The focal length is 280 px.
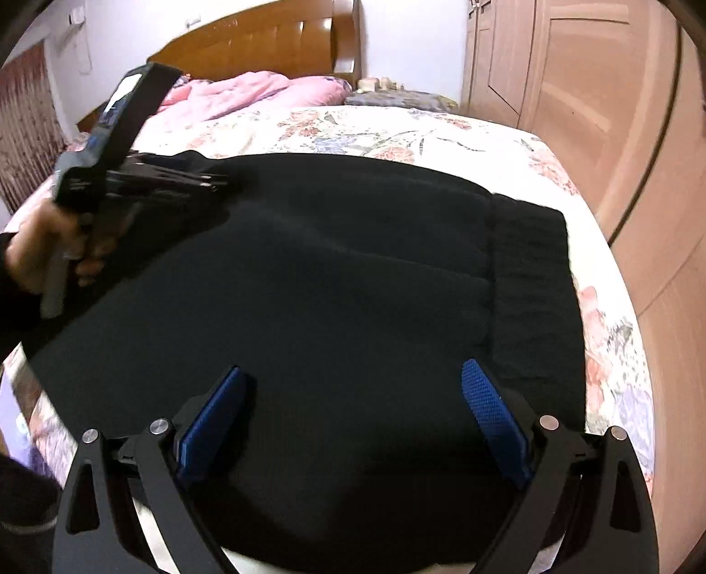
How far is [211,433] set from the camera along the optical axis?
7.2 cm

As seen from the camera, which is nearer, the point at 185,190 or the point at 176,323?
the point at 176,323

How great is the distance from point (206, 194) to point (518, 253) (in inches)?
8.69

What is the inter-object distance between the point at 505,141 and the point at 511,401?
373 millimetres

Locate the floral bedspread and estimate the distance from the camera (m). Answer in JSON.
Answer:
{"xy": [445, 127], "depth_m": 0.329}

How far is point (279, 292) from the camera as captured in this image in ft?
0.46

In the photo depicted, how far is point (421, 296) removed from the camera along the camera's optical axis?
12.8cm

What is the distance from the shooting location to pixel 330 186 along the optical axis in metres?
0.18

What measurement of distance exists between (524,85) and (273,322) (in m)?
0.63

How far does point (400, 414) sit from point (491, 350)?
48mm

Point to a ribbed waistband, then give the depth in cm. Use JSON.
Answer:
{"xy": [531, 282], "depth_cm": 12.2}

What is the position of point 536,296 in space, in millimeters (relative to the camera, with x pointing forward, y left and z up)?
(118, -91, -4)

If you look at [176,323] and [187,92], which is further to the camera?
[187,92]

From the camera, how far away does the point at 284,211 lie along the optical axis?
18.2 centimetres

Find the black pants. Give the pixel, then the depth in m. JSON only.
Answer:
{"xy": [331, 273], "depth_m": 0.142}

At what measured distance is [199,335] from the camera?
13.0 cm

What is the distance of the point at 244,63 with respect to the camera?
125.1 centimetres

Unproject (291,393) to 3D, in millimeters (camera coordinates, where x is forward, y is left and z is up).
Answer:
(108, 25, -44)

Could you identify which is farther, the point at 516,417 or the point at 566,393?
the point at 566,393

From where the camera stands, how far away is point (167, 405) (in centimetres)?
10.6
